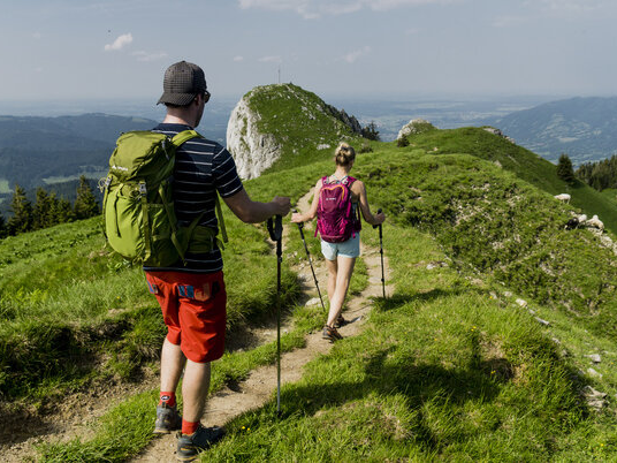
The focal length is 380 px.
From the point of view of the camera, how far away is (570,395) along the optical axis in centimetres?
550

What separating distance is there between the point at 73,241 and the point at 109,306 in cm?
1941

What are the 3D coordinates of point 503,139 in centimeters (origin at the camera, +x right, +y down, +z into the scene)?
(2600, -1230, 5267)

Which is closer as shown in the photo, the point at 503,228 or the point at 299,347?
the point at 299,347

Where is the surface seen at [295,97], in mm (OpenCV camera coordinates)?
(-2645, -25239, 70691)

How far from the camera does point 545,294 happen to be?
60.8ft

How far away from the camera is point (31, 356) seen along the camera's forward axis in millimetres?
4940

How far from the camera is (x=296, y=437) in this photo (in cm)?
425

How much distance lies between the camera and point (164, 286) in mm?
3652

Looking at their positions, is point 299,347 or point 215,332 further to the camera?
point 299,347

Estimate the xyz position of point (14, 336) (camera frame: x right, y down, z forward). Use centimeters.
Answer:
(-405, 145, 487)

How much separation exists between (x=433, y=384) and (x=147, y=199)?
444 centimetres

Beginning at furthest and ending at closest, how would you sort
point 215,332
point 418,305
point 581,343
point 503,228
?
point 503,228, point 581,343, point 418,305, point 215,332

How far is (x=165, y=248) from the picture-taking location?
130 inches

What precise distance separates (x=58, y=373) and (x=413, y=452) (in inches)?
189

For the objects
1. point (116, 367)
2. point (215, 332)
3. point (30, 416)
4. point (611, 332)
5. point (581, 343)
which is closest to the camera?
point (215, 332)

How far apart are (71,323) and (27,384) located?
43.4 inches

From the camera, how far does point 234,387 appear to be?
17.6ft

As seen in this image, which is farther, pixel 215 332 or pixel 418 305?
pixel 418 305

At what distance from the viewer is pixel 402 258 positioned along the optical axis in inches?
463

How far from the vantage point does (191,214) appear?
3497 mm

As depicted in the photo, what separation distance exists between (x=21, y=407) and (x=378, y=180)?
20.9 metres

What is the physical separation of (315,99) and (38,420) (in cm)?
7323
